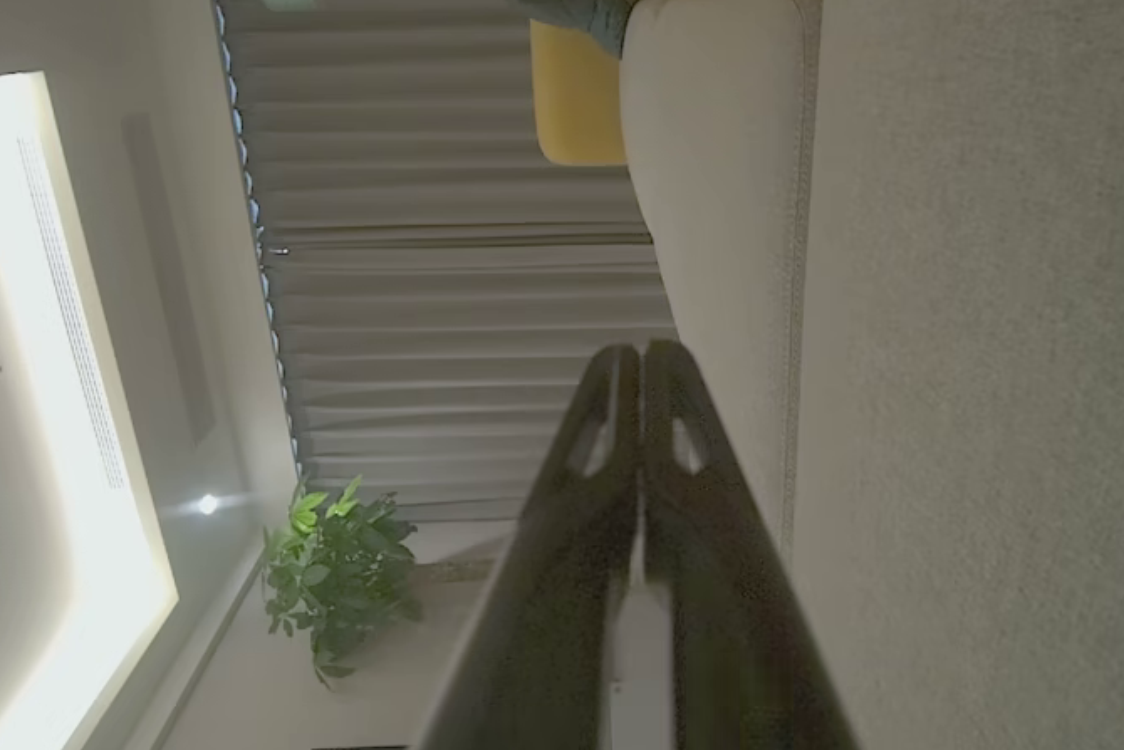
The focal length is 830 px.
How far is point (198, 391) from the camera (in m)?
3.949
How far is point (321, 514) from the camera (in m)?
3.724
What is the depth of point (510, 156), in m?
3.861
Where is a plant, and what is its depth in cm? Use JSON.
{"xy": [338, 591], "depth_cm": 352.8}
